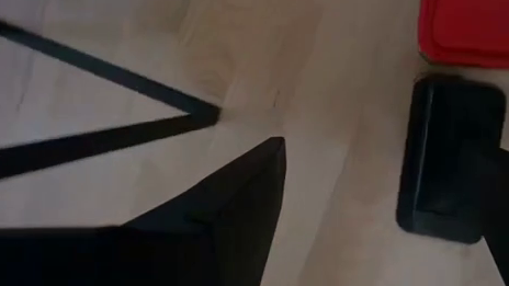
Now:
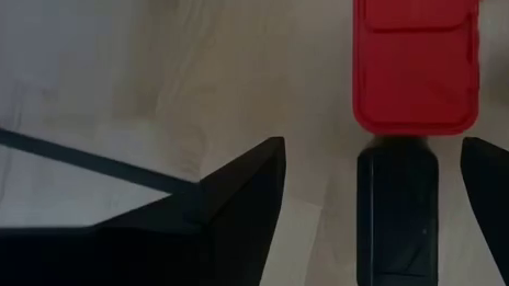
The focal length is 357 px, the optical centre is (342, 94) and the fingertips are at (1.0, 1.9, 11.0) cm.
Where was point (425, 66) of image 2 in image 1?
out of view
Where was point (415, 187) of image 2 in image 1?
[477, 125]
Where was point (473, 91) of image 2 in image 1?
out of view
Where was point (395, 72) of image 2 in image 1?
out of view
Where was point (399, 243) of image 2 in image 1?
[450, 183]
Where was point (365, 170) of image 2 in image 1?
[423, 100]
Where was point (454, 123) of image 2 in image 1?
out of view
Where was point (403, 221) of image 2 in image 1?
[457, 160]
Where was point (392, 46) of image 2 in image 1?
out of view
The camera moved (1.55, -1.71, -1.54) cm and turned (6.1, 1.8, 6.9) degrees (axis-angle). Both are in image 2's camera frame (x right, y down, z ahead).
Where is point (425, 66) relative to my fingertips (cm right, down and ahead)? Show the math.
Match in image 1: out of view, so can't triangulate
Depth by eye ~ 13.2 cm
Right of the camera = (x - centre x) * depth / focal length = (425 - 342) * 13.2 / 357 = 3.1 cm
Down from the camera = (y - centre y) * depth / focal length = (66 - 94) * 13.2 / 357 = -1.0 cm
Offset = (right, down, depth) - fingertips = (3.1, -1.0, 13.2) - (1.0, 1.9, 11.0) = (2.1, -2.9, 2.2) cm
If I closed now, would that point be between the fingertips? no
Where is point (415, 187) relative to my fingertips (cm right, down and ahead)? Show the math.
Match in image 1: (477, 125)
Lens distortion: small
Without the rotation = (477, 125) rotated by (-6.1, -1.8, -6.9) degrees = (471, 147)
Parallax in x = 471 - 415 = 56 px
Pixels from centre = 471 - 342 = 129 px
Depth = (focal length * move right - pixels from centre * move ahead) / parallax = (357 * 1.55 - 129 * (-1.54)) / 56 = (553.35 - (-198.66)) / 56 = 752.01 / 56 = 13.4 cm
Right of the camera = (x - centre x) * depth / focal length = (415 - 342) * 13.4 / 357 = 2.7 cm
Down from the camera = (y - centre y) * depth / focal length = (187 - 94) * 13.4 / 357 = 3.5 cm
Offset = (right, down, depth) - fingertips = (2.7, 3.5, 13.4) - (1.0, 1.9, 11.0) = (1.7, 1.6, 2.4) cm
If I closed now, would that point be between the fingertips? no
